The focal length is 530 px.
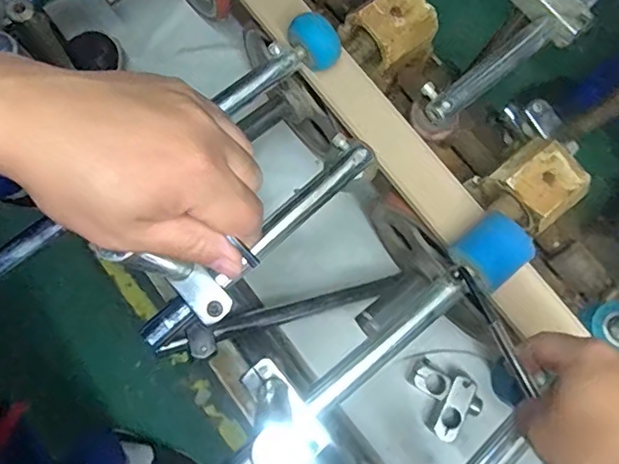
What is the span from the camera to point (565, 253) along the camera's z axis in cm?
69.4

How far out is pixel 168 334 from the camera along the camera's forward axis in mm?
457

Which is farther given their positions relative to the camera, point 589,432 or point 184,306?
point 184,306

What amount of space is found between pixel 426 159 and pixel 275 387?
255 millimetres

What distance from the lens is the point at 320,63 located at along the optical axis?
1.660 feet

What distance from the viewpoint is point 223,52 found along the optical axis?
0.831 m

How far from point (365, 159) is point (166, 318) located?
0.221 meters

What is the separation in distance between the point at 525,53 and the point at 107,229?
441 millimetres

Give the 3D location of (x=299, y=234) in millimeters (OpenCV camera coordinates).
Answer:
(-15, 0, 779)

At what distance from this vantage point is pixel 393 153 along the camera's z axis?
0.529 m

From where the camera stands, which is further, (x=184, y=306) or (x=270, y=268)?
(x=270, y=268)

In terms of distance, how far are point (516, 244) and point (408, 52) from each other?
0.976 ft

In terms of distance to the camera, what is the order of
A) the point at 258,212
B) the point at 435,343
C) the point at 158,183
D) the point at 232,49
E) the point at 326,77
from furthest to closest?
1. the point at 232,49
2. the point at 435,343
3. the point at 326,77
4. the point at 258,212
5. the point at 158,183

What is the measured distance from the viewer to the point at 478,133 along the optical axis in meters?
0.722

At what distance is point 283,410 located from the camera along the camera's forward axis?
1.475 feet

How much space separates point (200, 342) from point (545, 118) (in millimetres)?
502

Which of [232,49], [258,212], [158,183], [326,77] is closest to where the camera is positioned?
[158,183]

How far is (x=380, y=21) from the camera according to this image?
0.629 m

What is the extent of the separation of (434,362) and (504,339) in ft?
1.206

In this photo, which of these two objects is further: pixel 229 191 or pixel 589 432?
pixel 589 432

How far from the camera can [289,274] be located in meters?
0.786

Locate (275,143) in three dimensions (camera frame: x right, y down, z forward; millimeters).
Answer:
(-52, -135, 786)

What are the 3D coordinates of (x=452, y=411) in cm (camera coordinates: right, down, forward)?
(18.5, 22.9, 73.9)
